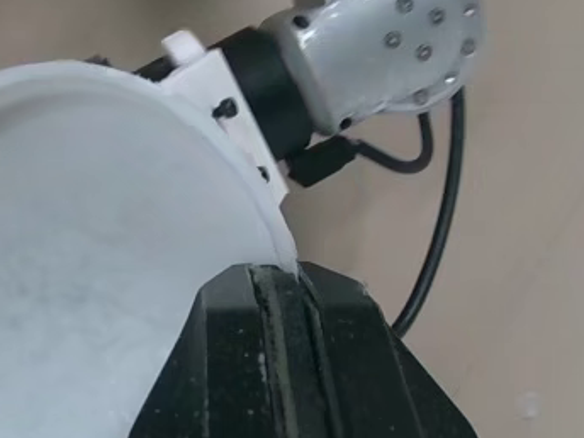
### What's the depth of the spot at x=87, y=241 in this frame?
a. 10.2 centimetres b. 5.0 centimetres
a

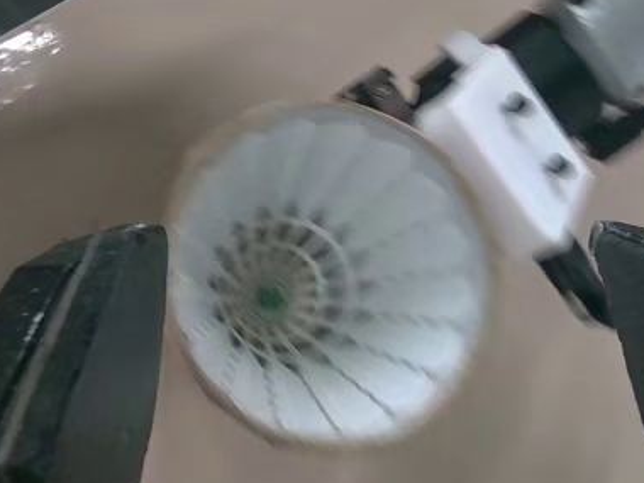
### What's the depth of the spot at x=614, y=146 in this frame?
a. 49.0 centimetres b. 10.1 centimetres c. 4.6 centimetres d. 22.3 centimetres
d

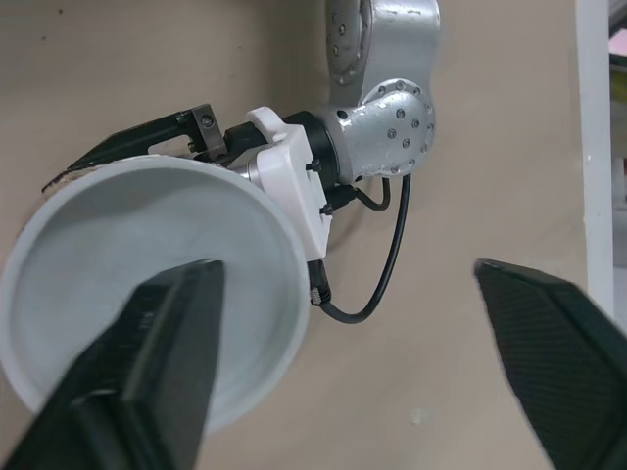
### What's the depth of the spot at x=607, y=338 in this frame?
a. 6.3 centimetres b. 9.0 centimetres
a

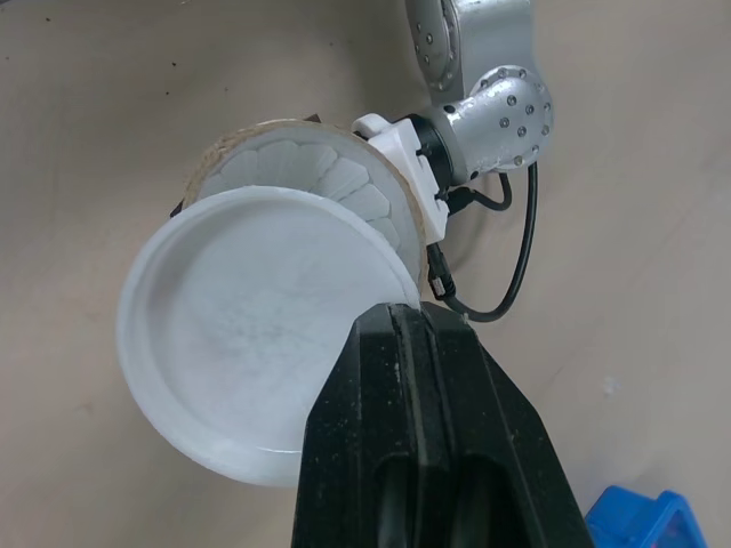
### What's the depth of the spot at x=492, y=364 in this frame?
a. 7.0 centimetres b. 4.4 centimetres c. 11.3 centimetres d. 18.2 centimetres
a

